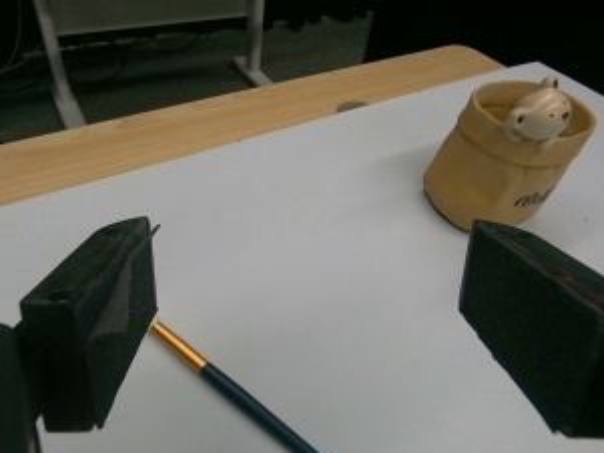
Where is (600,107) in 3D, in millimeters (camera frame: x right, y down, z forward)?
(302, -121, 466)

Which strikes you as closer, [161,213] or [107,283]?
[107,283]

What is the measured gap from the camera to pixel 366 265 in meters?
0.28

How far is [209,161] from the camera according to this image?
326 millimetres

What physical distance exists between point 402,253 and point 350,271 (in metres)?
0.04

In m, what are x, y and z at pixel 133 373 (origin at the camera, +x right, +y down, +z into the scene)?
(-0.083, 0.072, 0.207)

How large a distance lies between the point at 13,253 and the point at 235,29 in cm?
199.3

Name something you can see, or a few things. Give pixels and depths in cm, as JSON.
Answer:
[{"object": "brush", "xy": [241, 395], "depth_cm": 20.4}, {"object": "tan pot", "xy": [502, 165], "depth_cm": 27.0}]

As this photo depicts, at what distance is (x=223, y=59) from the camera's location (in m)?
1.94

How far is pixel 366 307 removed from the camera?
10.03 inches

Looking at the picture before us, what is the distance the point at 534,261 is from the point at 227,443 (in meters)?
0.16

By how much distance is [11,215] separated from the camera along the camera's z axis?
26.3cm

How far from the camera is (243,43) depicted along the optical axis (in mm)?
2065

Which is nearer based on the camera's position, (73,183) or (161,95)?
(73,183)

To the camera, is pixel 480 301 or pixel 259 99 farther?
pixel 259 99

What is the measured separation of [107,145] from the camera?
353 millimetres

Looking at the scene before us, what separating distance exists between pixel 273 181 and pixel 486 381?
0.18m

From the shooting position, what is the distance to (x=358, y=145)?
366 mm
